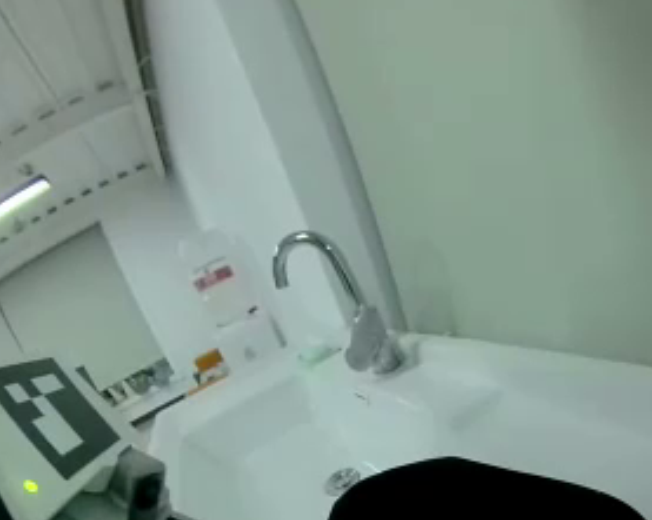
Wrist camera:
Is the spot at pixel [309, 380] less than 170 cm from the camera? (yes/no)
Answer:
Yes.
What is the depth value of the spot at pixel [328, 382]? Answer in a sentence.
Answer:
By my estimate, the spot at pixel [328, 382] is 65.7 cm from the camera.
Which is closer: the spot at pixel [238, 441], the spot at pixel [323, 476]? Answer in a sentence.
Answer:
Depth-wise, of the spot at pixel [238, 441] and the spot at pixel [323, 476], the nearer is the spot at pixel [323, 476].
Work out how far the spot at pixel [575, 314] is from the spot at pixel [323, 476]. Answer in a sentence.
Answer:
From the spot at pixel [575, 314] to the spot at pixel [323, 476] it is 48.0 cm.
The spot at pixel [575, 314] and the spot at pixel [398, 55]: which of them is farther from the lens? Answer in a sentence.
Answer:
When the spot at pixel [575, 314] and the spot at pixel [398, 55] are compared by camera distance, the farther is the spot at pixel [398, 55].
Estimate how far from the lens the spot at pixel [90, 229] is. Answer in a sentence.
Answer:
The distance between the lens and the spot at pixel [90, 229] is 392.9 cm.
